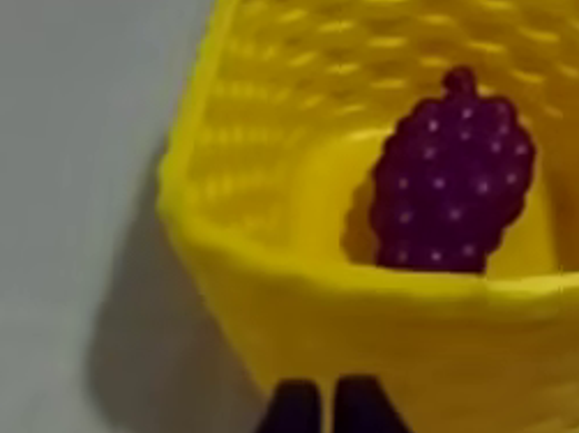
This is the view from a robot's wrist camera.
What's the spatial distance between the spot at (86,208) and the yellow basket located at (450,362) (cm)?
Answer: around 23.9 centimetres
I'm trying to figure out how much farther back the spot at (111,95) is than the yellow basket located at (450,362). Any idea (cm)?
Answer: around 25.8 centimetres
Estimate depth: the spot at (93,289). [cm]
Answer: around 39.1 centimetres
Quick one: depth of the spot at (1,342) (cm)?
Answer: around 36.9 centimetres
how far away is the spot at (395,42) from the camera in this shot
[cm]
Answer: around 43.3 centimetres
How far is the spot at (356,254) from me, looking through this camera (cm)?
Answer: around 39.5 centimetres
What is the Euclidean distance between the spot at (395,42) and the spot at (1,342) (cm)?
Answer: around 23.4 centimetres
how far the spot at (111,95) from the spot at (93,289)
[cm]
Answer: around 15.3 centimetres
